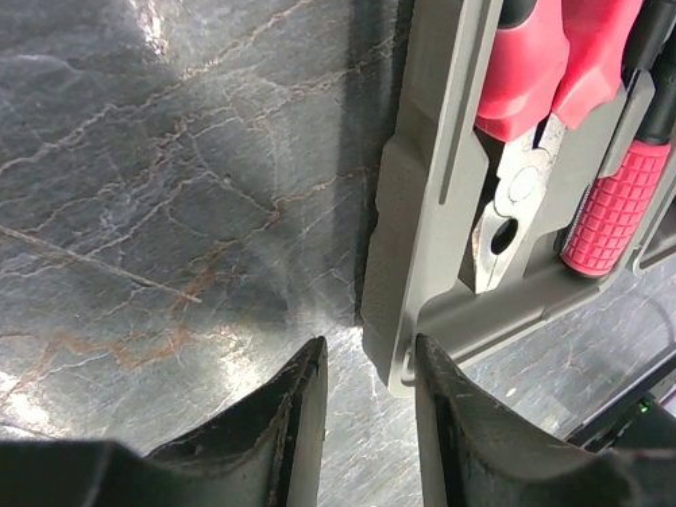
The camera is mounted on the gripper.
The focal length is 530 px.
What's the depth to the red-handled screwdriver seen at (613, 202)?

roughly 17.4cm

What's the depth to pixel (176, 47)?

roughly 9.3cm

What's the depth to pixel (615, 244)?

roughly 18.3cm

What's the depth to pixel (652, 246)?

roughly 22.6cm

